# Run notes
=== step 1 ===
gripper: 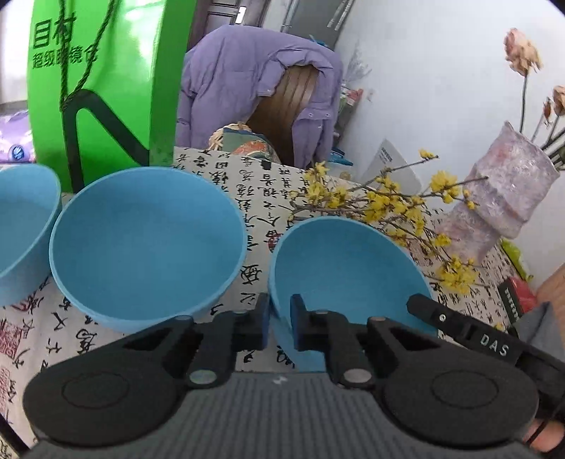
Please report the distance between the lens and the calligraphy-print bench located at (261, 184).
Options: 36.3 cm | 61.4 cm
36.3 cm
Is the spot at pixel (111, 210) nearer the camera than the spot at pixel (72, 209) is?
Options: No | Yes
No
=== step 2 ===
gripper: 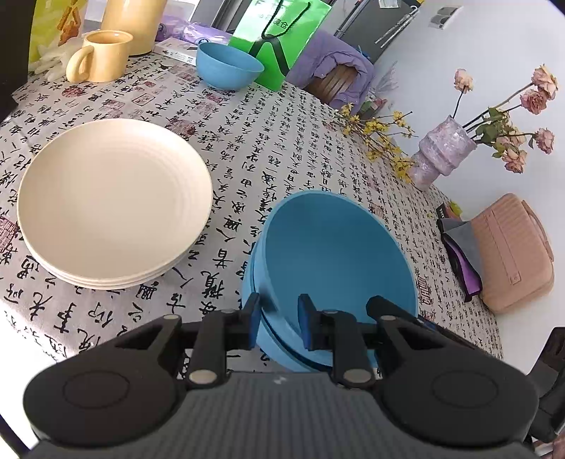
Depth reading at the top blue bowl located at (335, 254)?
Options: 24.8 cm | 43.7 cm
24.8 cm
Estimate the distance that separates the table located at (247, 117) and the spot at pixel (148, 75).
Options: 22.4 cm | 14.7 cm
22.4 cm
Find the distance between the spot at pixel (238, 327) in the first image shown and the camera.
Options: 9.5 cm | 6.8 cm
9.5 cm
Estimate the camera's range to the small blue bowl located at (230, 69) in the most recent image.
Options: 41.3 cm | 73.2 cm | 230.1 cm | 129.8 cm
41.3 cm
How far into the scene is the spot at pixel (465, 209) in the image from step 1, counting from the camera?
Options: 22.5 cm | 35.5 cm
35.5 cm
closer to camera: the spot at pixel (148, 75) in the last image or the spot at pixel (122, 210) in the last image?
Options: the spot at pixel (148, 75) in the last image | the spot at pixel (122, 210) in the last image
the spot at pixel (122, 210) in the last image
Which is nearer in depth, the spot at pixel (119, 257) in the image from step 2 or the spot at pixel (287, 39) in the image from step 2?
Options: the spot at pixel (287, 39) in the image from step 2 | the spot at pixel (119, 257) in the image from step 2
the spot at pixel (119, 257) in the image from step 2
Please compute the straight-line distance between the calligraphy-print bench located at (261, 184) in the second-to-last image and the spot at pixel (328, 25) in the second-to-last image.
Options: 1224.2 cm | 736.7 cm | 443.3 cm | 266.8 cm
266.8 cm
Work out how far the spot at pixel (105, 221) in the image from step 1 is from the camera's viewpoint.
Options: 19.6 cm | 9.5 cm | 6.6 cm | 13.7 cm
19.6 cm
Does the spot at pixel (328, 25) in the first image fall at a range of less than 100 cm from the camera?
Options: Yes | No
No
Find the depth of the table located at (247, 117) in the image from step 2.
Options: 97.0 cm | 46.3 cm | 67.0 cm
46.3 cm
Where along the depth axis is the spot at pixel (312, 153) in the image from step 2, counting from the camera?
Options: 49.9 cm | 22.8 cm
49.9 cm
